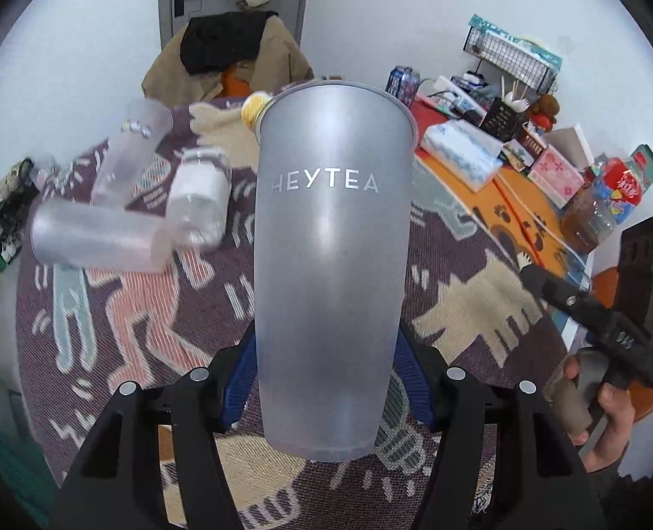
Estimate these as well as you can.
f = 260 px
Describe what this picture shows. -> A black gripper with blue pads is around a frosted cup above a table with a patterned animal cloth, with other clear containers on the left, assorted clutter on the right and clothes draped over a chair behind.
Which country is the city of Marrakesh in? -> Morocco
What is the Euclidean distance between the plastic bottle located at (198, 197) and pixel (361, 461)? -> approximately 278 millimeters
Tell me whether pixel (361, 461) is closer to the camera than the plastic bottle located at (198, 197). -> yes
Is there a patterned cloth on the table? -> Yes, the table is covered with a cloth that has animal figures on it.
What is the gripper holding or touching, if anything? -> It has a frosted, see-through HEYTEA cup between its jaws.
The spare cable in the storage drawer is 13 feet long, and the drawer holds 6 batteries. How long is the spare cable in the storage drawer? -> The spare cable is 13 feet long.
